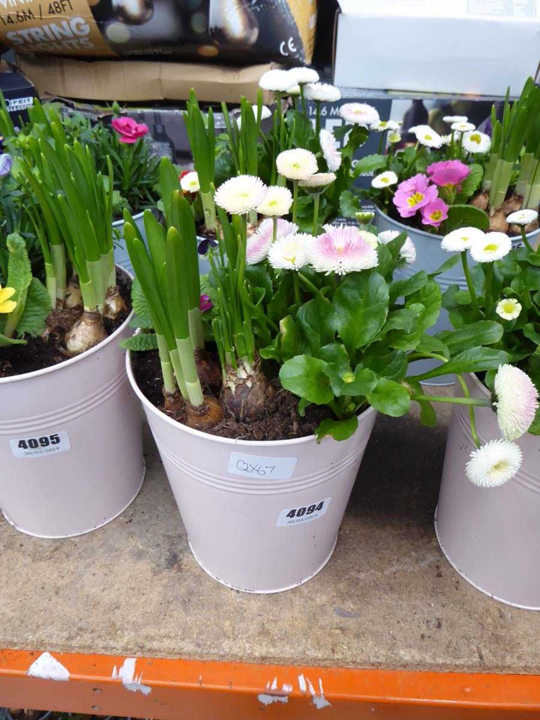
The estimated depth of the green leaf seen at x=469, y=362 from the camera is fifty-one centimetres.
The estimated depth of the pink metal pot seen at x=258, y=500 from the camera is fifty-five centimetres.
The estimated depth of the cardboard box seen at x=140, y=78 from the camera is ninety-seven centimetres.
